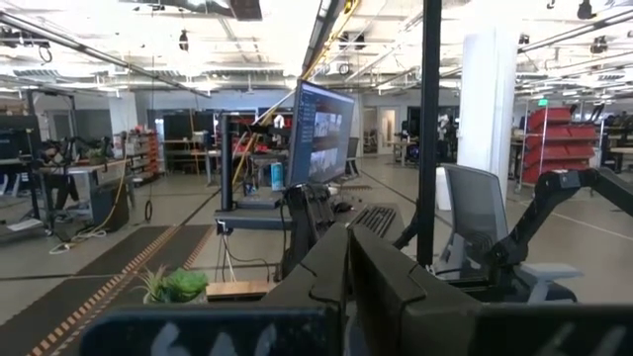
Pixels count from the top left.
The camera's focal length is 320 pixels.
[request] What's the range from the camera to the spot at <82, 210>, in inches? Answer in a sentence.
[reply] The spot at <82, 210> sits 178.2 in from the camera.
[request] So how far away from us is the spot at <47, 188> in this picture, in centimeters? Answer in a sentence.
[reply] Looking through the camera, the spot at <47, 188> is about 412.1 cm away.
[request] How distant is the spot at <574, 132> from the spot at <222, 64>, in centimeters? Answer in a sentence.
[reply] distance from the spot at <222, 64> to the spot at <574, 132> is roughly 567.3 cm
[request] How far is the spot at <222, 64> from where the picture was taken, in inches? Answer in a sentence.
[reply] From the viewpoint of this photo, the spot at <222, 64> is 209.2 in away.
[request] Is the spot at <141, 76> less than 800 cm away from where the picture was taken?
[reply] Yes.
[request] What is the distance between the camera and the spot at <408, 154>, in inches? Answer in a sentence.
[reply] From the viewpoint of this photo, the spot at <408, 154> is 226.7 in away.
